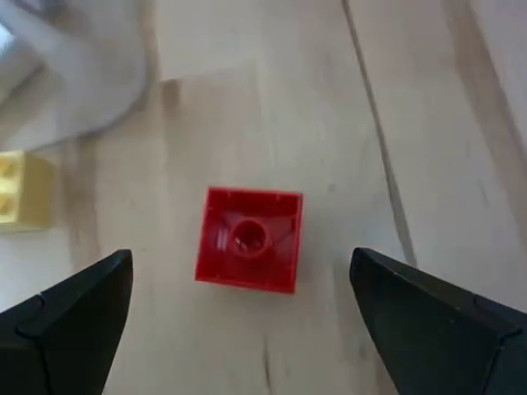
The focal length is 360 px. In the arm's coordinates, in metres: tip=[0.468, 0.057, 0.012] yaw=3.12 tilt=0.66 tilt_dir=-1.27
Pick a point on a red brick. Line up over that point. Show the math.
Red brick: at (249, 238)
Going straight down, the gripper lands at: (247, 264)
Offset right in the image ≈ 0.002 m
Offset up in the image ≈ 0.009 m
Image right, in the arm's axes = (cos(yaw), sin(yaw)) = (cos(3.12), sin(3.12)) = (-1.000, 0.022)
Image up, in the arm's axes = (-sin(yaw), cos(yaw)) = (-0.022, -1.000)
Move = offset right × image right + offset up × image up = 0.002 × (-1.000, 0.022) + 0.009 × (-0.022, -1.000) = (-0.002, -0.009) m
Target = tip + move = (0.468, 0.057) + (-0.002, -0.009) = (0.466, 0.048) m
Distance to move = √((-0.002)² + (-0.009)²) = 0.009 m
Lined up to begin with (within 0.02 m)? 0.009 < 0.02, so yes
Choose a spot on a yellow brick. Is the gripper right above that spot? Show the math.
Yellow brick: at (4, 191)
Going straight down, the gripper lands at: (247, 264)
Offset right in the image ≈ -0.100 m
Offset up in the image ≈ 0.033 m
Image right, in the arm's axes = (cos(yaw), sin(yaw)) = (cos(3.12), sin(3.12)) = (-1.000, 0.022)
Image up, in the arm's axes = (-sin(yaw), cos(yaw)) = (-0.022, -1.000)
Move = offset right × image right + offset up × image up = -0.100 × (-1.000, 0.022) + 0.033 × (-0.022, -1.000) = (0.099, -0.035) m
Target = tip + move = (0.468, 0.057) + (0.099, -0.035) = (0.567, 0.022) m
Distance to move = √(0.099² + (-0.035)²) = 0.105 m
Lined up (within 0.02 m)? 0.105 ≥ 0.02, so no
